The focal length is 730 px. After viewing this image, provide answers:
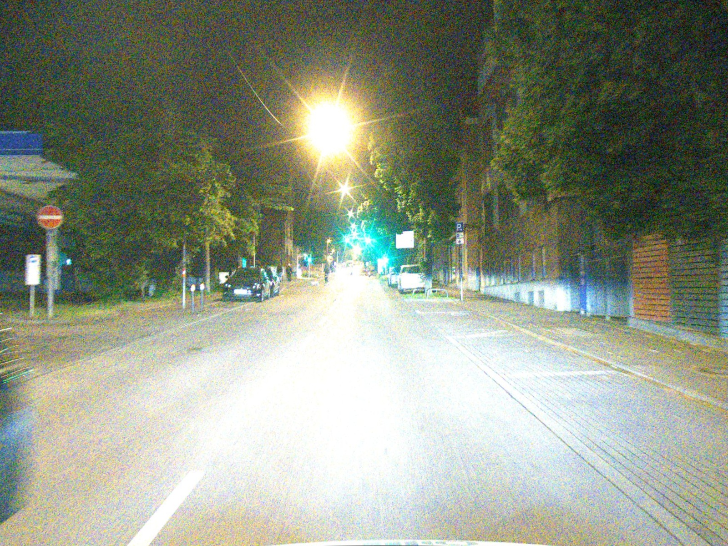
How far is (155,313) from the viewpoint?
22534mm

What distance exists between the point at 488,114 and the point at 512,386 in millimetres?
27425

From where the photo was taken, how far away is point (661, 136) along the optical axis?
654 inches

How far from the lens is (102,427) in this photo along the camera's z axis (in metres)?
7.05

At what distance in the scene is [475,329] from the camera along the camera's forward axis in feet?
57.5

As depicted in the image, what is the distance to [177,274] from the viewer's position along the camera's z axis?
32.0m

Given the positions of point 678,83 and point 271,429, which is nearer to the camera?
point 271,429

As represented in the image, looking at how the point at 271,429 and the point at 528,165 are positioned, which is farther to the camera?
the point at 528,165

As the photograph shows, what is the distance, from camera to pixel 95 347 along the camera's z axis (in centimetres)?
1351

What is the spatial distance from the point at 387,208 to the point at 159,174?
37253mm

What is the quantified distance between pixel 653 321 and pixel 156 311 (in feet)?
48.9

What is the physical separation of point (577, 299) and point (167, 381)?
15028 millimetres

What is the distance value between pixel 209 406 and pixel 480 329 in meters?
10.5

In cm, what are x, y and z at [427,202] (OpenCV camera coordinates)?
(284, -298, 3267)

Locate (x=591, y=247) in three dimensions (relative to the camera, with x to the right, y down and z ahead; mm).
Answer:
(7054, -756, 22569)

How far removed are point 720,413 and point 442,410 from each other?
2839 millimetres

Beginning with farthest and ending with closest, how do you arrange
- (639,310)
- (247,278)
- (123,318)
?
1. (247,278)
2. (123,318)
3. (639,310)

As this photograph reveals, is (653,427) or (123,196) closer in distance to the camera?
(653,427)

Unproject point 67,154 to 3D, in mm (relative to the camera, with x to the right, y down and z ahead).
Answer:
(-10378, -3961, 25996)

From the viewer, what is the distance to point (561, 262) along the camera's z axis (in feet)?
74.4

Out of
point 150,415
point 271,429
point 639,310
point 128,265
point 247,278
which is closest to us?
point 271,429

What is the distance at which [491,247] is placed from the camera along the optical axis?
114ft

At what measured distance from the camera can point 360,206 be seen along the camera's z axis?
203 ft
